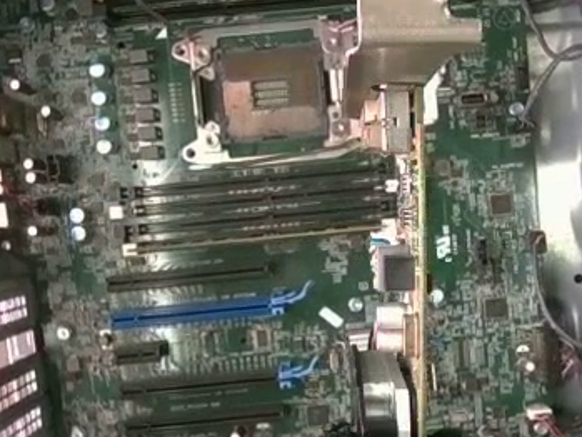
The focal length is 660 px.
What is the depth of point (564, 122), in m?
0.38
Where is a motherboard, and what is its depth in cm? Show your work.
Position in the image: (225, 232)
Edge pixels: (6, 237), (534, 192)
Span in pixels = sqrt((534 - 6)^2 + (237 - 192)^2) = 530 px
True span ≈ 29.5 cm
Distance = focal length * true span / span in pixels = 660 * 29.5 / 530 = 36.7 cm
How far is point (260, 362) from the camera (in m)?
0.37
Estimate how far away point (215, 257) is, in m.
0.37
